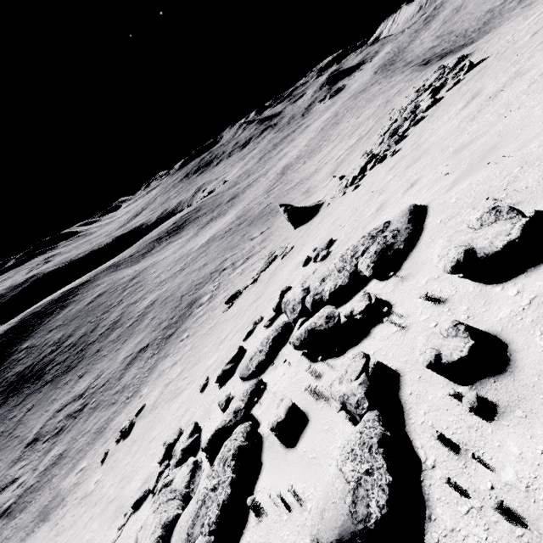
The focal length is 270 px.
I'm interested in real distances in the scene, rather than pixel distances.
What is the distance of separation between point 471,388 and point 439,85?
70.3ft

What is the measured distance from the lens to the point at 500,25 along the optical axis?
4375cm

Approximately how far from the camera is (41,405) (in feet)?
84.8

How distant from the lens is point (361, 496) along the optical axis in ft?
6.82

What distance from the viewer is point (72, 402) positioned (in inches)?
915

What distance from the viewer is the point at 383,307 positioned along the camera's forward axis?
4.15 metres

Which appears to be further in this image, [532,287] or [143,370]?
[143,370]

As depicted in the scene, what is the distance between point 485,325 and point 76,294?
2491 inches

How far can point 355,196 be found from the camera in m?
12.9

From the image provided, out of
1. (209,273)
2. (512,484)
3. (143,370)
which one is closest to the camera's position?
(512,484)

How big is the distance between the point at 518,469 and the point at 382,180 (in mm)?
10719

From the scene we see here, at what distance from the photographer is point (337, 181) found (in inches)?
923

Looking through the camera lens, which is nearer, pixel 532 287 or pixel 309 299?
pixel 532 287

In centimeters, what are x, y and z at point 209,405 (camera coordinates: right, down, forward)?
(-185, 399, 805)

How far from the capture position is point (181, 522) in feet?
12.5

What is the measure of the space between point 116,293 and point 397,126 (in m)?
41.3

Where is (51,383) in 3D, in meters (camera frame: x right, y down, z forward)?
(-23.04, 11.76, 28.41)

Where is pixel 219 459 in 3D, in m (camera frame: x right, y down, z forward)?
(-0.80, 2.86, 4.14)

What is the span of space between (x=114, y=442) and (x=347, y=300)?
15.3 m

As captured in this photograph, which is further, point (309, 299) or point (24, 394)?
point (24, 394)

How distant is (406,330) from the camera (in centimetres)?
333

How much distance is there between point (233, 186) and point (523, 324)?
8260 cm

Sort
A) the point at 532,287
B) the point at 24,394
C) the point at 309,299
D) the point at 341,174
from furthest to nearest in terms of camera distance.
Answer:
the point at 24,394, the point at 341,174, the point at 309,299, the point at 532,287
